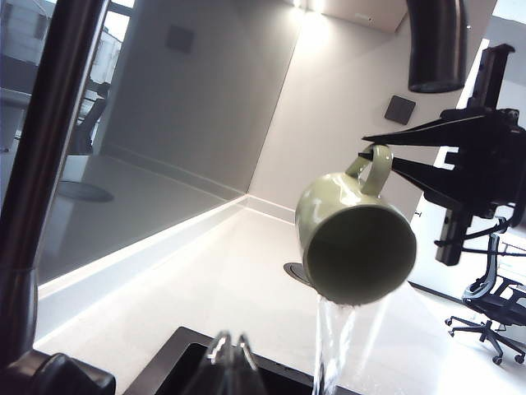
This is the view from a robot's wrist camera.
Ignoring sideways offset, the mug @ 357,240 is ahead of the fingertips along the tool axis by 23.0 cm.
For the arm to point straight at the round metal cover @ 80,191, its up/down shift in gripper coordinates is 11.5 cm down.
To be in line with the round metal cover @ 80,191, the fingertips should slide 20.3 cm left.
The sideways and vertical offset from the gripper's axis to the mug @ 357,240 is 9.1 cm right and 13.0 cm down.
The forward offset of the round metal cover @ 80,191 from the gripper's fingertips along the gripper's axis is 30.0 cm.
